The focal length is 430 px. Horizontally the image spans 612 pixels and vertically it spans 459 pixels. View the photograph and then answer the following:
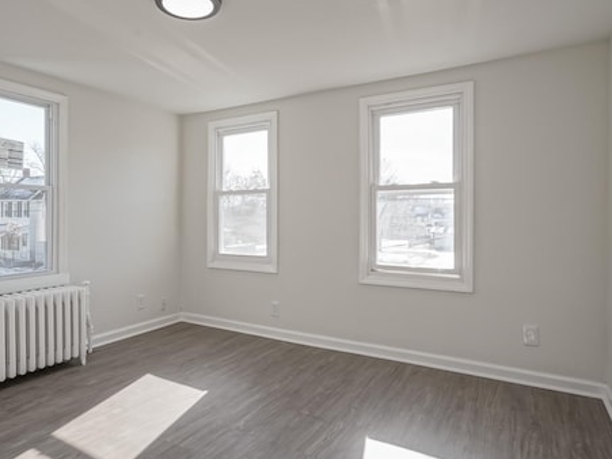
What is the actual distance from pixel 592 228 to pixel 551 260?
33 centimetres

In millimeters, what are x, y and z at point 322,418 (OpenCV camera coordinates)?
(95, 1208, 2740)

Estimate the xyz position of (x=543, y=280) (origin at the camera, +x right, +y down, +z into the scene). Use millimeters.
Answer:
(1768, 389, 3460)

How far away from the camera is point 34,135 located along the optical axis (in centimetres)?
353

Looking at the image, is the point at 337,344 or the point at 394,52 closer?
the point at 394,52

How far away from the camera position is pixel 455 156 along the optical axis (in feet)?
12.5

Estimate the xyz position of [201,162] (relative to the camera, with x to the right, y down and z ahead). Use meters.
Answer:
(-1.25, -0.79, 5.02)

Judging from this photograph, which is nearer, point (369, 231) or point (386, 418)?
point (386, 418)

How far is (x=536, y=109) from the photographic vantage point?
3.48 metres

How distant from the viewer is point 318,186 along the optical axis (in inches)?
171

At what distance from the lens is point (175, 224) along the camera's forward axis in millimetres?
5085

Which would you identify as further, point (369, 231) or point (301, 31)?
point (369, 231)

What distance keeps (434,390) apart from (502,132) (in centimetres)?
205

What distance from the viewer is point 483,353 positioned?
3.65m

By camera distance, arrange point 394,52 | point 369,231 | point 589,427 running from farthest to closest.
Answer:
point 369,231 → point 394,52 → point 589,427

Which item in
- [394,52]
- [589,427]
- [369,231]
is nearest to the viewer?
[589,427]

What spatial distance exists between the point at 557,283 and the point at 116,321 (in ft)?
13.0

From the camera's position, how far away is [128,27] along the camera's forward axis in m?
2.77

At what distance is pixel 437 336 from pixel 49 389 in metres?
3.15

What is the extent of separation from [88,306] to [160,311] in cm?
111

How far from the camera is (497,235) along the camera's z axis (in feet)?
11.9

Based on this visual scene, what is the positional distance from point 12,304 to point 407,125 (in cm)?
360

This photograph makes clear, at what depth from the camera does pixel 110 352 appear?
3.88 meters
